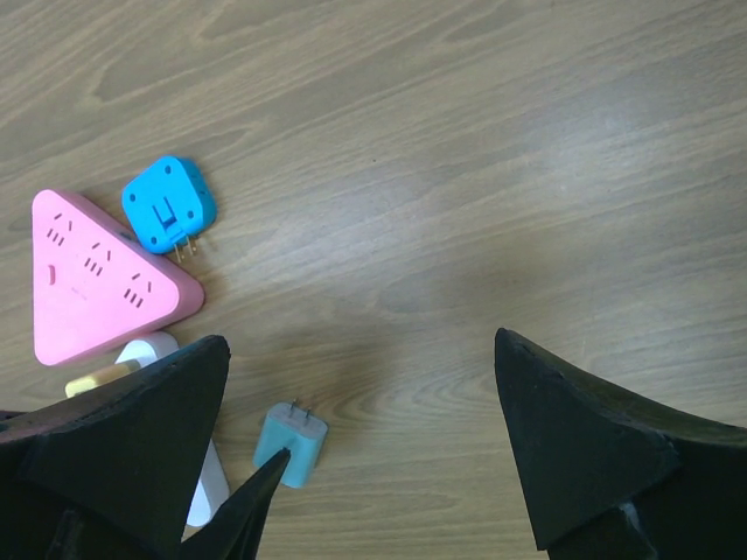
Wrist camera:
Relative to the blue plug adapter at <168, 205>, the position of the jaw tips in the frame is lower.
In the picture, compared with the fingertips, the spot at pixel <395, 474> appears lower.
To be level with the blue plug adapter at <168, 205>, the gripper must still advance 17 centimetres.
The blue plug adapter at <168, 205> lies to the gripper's left.
